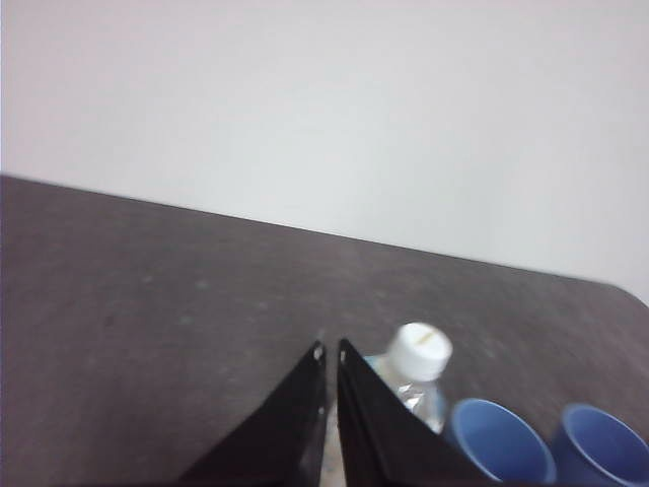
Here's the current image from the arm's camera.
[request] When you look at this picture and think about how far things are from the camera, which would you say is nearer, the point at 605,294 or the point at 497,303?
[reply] point at 497,303
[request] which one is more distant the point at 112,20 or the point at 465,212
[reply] point at 465,212
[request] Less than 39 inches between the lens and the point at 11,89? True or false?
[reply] true
